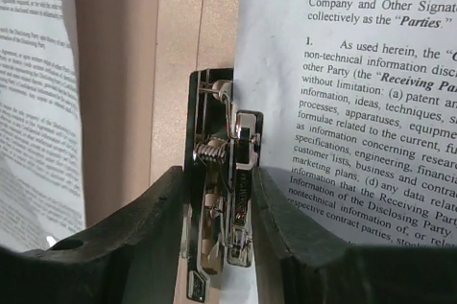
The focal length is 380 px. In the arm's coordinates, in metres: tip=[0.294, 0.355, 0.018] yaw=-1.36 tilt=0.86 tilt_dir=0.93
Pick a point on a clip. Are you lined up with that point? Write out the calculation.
Clip: pixel (223, 136)
Going straight down, the gripper lands at: (218, 177)
Offset right in the picture ≈ 0.000 m
Offset up in the picture ≈ 0.016 m
Picture right, in the arm's axes = (cos(yaw), sin(yaw)) = (cos(-1.36), sin(-1.36)) = (0.209, -0.978)
Picture up, in the arm's axes = (-sin(yaw), cos(yaw)) = (0.978, 0.209)
Move = offset right * picture right + offset up * picture up = 0.000 * (0.209, -0.978) + 0.016 * (0.978, 0.209) = (0.016, 0.003) m
Goal = tip + move = (0.294, 0.355) + (0.016, 0.003) = (0.310, 0.358) m
Length of the move = sqrt(0.016^2 + 0.003^2) = 0.016 m
Lined up (within 0.02 m)? 0.016 < 0.02, so yes
